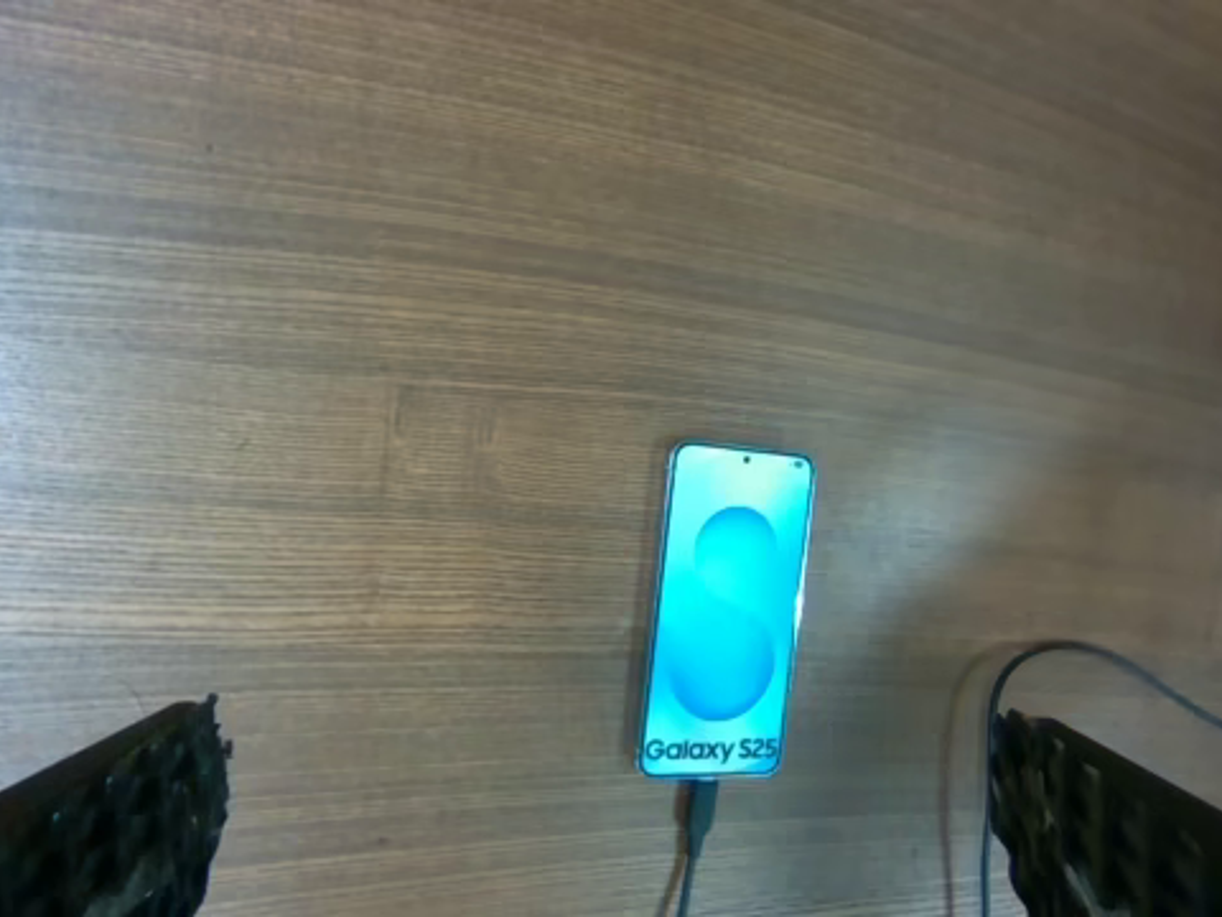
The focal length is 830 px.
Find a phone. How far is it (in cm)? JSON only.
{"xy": [739, 485], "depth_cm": 36.4}
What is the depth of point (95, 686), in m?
0.29
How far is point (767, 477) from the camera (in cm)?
36.8
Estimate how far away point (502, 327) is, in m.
0.33
